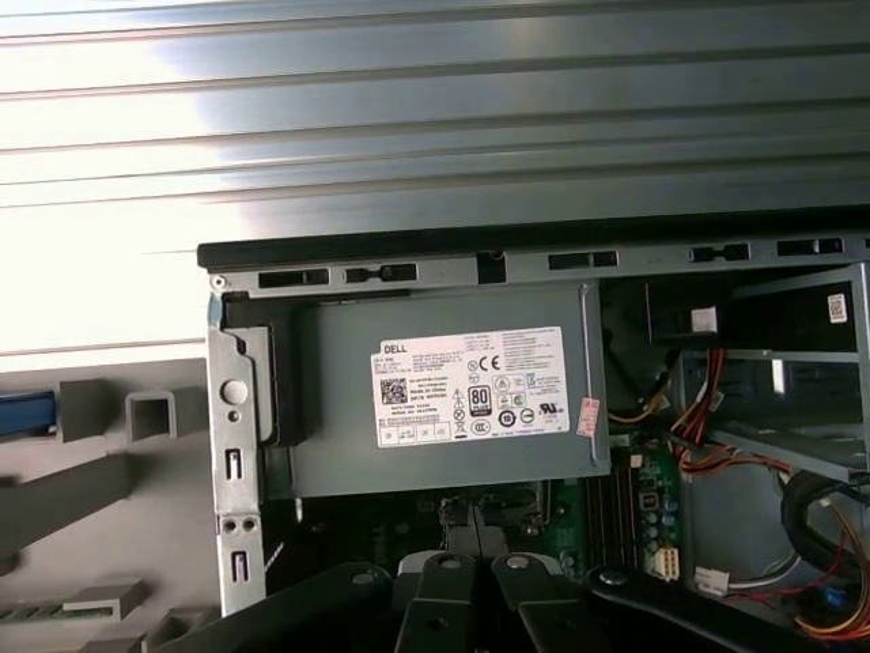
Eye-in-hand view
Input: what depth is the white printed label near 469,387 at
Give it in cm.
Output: That's 21.5 cm.
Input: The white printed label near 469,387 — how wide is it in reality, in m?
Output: It's about 0.042 m across.
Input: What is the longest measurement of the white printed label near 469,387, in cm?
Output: 7.6 cm or so.
